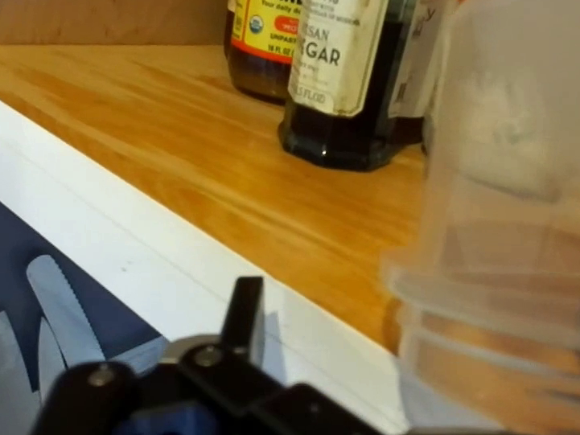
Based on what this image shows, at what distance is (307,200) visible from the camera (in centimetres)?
22.4

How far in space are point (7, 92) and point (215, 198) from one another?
129 mm

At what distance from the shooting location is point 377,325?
15.8 cm

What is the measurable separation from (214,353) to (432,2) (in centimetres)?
19.6

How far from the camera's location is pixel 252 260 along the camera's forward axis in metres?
0.177

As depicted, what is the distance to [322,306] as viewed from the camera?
16.1cm

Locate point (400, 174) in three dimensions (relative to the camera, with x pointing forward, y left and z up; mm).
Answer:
(271, -51, 20)

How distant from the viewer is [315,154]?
25.9cm

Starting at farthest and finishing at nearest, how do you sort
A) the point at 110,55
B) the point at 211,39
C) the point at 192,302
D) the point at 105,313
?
the point at 105,313 > the point at 211,39 > the point at 110,55 > the point at 192,302

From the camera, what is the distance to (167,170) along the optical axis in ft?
0.741

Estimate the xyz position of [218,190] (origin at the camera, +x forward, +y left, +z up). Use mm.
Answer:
(217, 26, 10)

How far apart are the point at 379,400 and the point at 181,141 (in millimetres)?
149

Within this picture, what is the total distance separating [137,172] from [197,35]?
24.9 cm

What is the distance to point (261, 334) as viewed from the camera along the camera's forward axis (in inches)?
5.81

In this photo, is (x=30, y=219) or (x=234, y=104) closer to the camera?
(x=30, y=219)

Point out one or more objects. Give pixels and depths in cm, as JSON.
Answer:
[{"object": "shelf", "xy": [176, 130], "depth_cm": 26.8}]

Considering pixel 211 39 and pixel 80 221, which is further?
pixel 211 39

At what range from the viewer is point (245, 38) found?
327 millimetres
